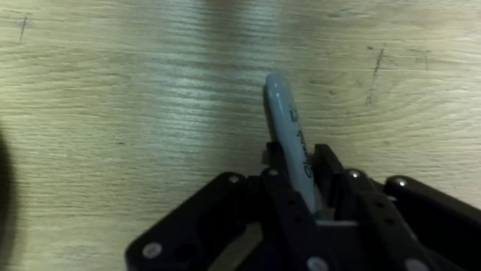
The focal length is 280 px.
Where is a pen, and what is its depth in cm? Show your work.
Location: (284, 116)
Edges: (282, 146), (304, 140)
Size in the image = sqrt((304 - 282)^2 + (146 - 140)^2) = 23 px
True size: about 1.4 cm
Depth = focal length * true size / size in the image = 280 * 1.4 / 23 = 17.0 cm
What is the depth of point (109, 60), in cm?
17.8
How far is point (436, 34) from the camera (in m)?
0.201
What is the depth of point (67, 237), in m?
0.158
